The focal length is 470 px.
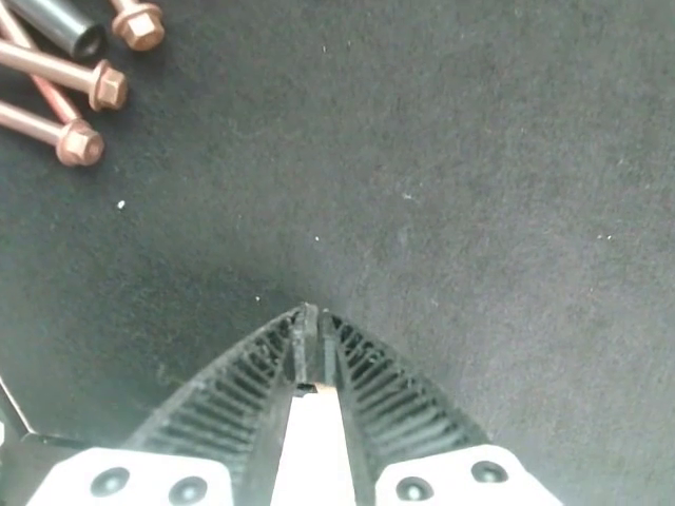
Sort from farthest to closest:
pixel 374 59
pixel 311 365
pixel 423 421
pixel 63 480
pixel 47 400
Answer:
pixel 47 400
pixel 374 59
pixel 311 365
pixel 423 421
pixel 63 480

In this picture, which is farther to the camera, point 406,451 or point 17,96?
point 17,96

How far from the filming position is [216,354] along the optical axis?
0.764 ft

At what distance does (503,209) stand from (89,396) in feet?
0.72

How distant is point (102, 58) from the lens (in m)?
0.20

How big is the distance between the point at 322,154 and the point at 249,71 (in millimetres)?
46

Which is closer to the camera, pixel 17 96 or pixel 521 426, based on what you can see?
pixel 17 96

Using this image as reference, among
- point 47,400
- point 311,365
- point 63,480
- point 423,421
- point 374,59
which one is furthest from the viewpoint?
point 47,400

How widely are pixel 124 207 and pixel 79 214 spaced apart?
0.070 ft

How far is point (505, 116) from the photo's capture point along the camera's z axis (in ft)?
0.68

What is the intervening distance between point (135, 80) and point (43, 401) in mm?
164

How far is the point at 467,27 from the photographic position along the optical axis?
201mm

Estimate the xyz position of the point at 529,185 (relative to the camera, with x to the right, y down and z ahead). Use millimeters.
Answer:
(81, -31, 214)

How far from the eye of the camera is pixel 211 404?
95mm

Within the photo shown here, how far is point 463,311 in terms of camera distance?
0.23 metres

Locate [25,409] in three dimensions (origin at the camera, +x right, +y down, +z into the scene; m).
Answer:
(-0.163, 0.079, 0.240)

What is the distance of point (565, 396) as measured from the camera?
0.778 feet

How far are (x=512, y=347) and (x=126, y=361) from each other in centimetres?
18.8

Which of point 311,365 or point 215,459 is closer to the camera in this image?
point 215,459

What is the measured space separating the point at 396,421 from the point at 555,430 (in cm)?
18.4

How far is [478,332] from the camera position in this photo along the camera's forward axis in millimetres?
230

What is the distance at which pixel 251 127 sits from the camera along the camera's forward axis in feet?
0.69

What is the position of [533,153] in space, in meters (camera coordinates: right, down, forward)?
(0.082, -0.044, 0.211)
